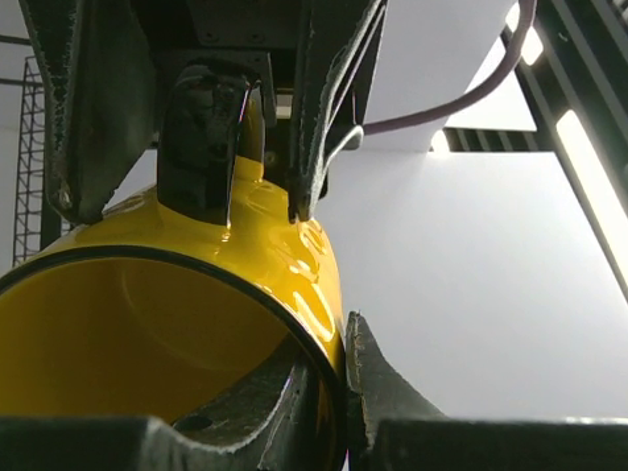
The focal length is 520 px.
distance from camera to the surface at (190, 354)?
16.3cm from the camera.
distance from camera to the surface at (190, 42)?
17.6cm from the camera.
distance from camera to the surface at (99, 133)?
12.6cm from the camera.
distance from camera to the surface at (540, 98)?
351.2cm from the camera.
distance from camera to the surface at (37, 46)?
12.1cm from the camera.
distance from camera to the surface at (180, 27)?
17.0cm from the camera.
